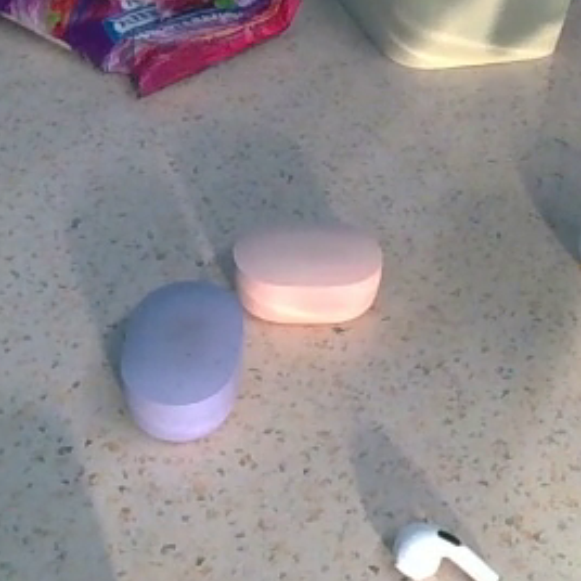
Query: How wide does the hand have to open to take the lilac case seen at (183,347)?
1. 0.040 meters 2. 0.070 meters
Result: 1
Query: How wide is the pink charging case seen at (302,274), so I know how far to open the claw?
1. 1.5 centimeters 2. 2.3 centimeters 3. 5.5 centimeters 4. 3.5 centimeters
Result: 3
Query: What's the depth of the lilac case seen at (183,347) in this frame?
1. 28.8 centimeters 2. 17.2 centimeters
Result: 1
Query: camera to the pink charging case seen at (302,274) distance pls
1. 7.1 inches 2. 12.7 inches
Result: 2
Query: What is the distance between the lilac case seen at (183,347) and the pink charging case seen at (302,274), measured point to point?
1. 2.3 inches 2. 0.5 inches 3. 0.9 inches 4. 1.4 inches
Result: 1
